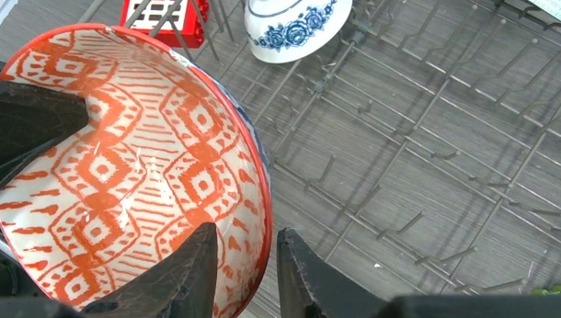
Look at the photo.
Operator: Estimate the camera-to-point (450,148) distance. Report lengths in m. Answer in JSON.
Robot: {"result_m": 0.458}
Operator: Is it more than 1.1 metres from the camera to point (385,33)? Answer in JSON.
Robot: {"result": false}
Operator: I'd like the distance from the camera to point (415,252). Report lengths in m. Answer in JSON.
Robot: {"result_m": 0.429}
